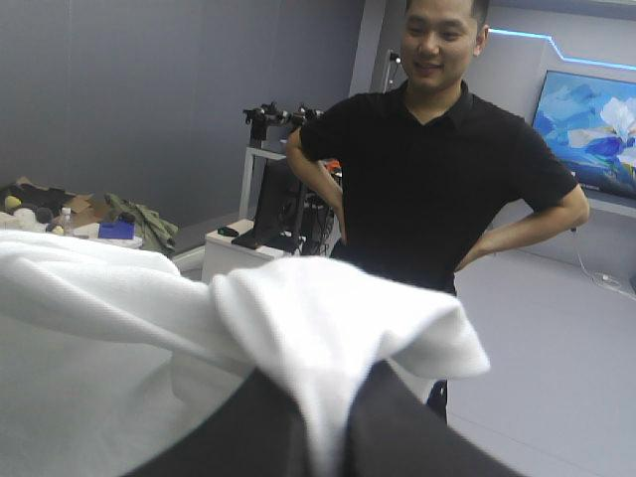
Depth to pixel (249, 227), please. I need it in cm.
269
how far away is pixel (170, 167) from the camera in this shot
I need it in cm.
316
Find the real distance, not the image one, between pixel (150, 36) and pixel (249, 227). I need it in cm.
119
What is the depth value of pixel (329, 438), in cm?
8
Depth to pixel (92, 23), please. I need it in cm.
240
